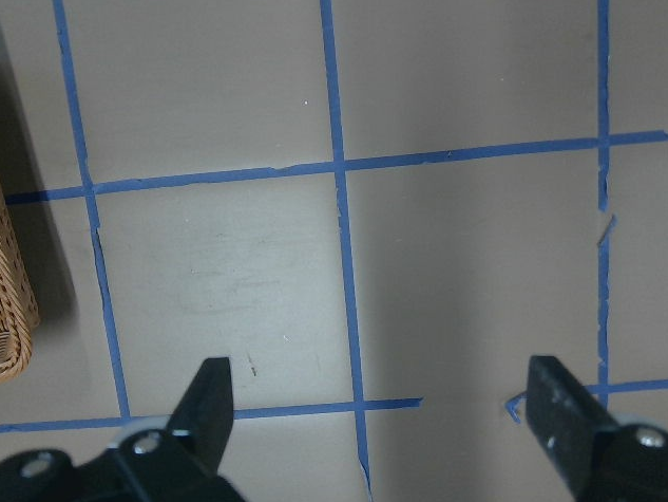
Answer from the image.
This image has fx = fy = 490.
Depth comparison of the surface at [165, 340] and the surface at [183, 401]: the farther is the surface at [165, 340].
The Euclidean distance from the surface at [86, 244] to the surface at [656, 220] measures 0.543 m.
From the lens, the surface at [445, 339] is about 0.481 m away.
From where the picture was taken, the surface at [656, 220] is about 0.451 m away.
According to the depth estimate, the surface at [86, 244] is 0.485 m from the camera.
